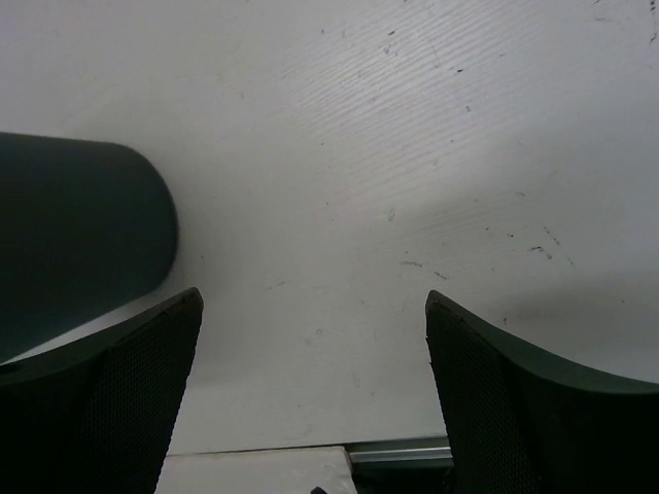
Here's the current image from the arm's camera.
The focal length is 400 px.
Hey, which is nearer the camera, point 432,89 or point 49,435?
Point 49,435
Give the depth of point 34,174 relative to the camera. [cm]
25 cm
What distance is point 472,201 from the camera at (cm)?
28 cm
